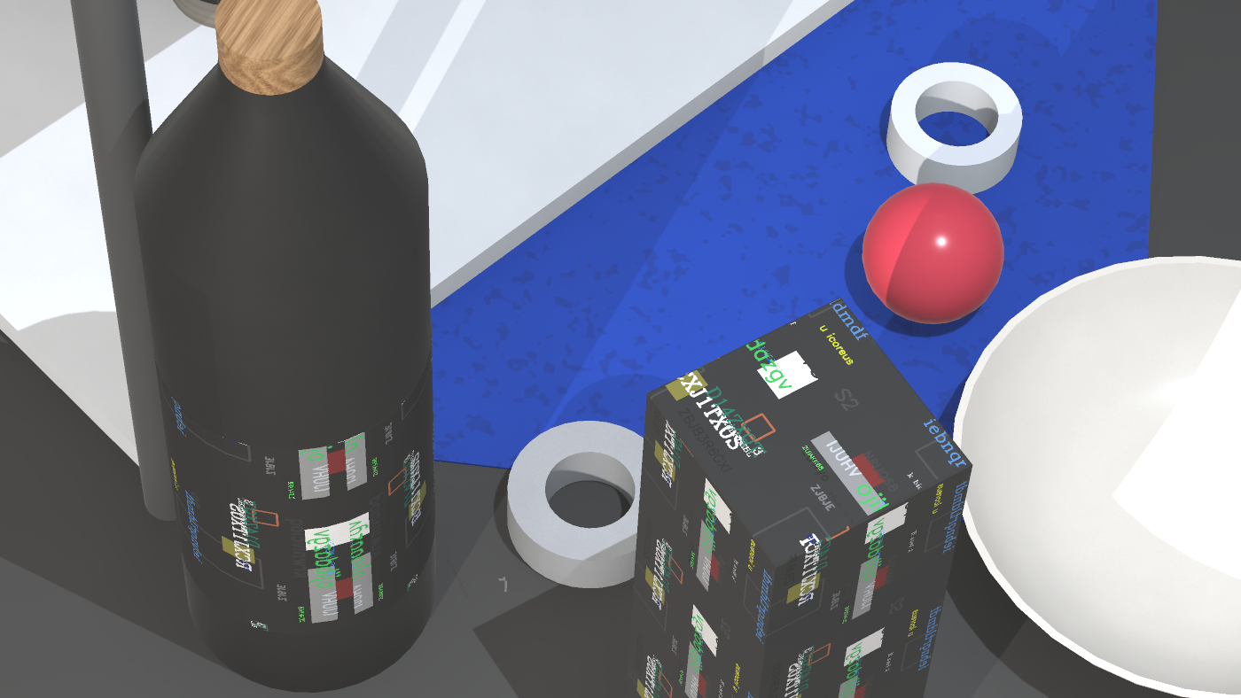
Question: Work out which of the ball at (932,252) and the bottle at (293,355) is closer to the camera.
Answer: Pretty sure it's the bottle.

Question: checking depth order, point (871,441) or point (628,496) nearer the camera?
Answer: Closer: point (871,441)

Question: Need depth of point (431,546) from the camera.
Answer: Looks like 4.0 feet.

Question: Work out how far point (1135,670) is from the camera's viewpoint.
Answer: About 4.0 feet from the camera.

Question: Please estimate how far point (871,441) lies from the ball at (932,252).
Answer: Just about 0.8 feet.

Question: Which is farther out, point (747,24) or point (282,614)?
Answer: Point (747,24) is further away.

